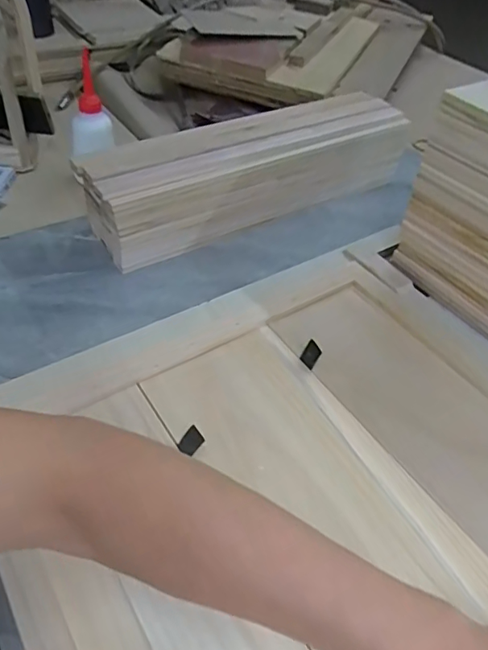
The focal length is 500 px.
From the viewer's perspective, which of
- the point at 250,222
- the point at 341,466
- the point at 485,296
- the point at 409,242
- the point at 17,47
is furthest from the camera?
the point at 17,47

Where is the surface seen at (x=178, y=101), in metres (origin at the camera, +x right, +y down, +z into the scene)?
(-0.119, -0.406, 0.910)

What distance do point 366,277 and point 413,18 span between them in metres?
0.870

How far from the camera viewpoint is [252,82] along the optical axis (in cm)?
85.3

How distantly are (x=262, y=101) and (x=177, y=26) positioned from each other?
0.302m

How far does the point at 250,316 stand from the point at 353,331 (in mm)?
112

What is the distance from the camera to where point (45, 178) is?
71.3cm

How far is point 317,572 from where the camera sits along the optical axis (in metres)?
0.249

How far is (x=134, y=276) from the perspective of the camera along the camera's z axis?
1.934 feet

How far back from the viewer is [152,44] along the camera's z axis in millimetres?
991

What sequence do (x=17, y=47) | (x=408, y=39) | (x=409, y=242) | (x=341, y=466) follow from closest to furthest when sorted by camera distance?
(x=341, y=466), (x=409, y=242), (x=17, y=47), (x=408, y=39)

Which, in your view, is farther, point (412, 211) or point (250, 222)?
point (250, 222)

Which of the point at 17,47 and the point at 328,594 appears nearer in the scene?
the point at 328,594

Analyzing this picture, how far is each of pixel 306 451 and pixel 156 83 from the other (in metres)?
0.904

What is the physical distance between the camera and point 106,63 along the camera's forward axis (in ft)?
3.054

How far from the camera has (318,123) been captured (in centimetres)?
66.3

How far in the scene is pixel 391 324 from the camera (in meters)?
0.549

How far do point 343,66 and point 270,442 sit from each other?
768mm

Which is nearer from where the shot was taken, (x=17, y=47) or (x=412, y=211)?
(x=412, y=211)

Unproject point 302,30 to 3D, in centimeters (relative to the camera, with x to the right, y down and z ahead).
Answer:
(11.0, -55.4, 94.1)

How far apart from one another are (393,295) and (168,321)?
25.7 cm

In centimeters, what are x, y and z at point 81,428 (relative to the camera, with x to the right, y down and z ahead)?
(-8.6, 5.5, 26.6)

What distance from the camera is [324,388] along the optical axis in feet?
1.596
